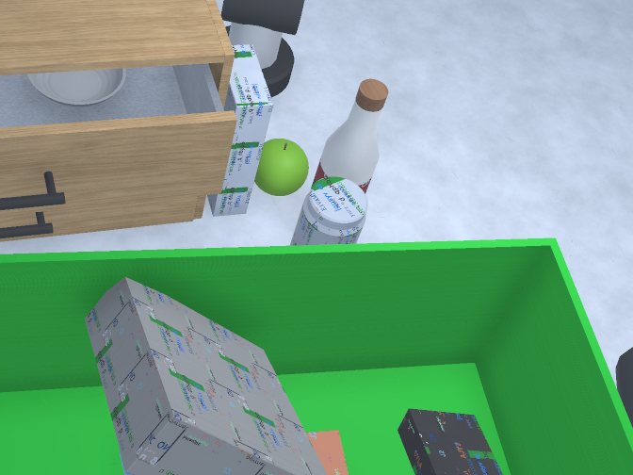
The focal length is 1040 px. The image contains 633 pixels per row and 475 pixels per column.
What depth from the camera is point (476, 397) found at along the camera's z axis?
112.4 cm

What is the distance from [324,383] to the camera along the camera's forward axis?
1.094 meters

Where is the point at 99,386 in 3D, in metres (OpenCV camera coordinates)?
(-0.217, 0.150, 1.035)

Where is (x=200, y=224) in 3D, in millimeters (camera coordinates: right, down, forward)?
(-134, -15, 1190)

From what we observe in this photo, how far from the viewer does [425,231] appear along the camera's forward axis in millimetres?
1257

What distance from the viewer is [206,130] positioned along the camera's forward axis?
0.965m

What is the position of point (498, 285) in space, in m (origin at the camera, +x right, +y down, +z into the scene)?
(0.179, 0.047, 1.025)

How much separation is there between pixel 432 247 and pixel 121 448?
346 millimetres

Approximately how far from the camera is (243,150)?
44.06 inches

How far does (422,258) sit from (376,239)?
274mm

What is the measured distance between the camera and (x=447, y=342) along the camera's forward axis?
1.101 metres

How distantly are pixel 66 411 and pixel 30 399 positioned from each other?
0.037 metres

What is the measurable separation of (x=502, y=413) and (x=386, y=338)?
0.147 metres

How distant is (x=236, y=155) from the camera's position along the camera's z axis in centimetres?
112.3

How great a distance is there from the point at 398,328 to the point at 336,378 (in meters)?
0.095

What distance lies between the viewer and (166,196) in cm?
102.6

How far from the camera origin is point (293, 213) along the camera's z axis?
4.036 feet
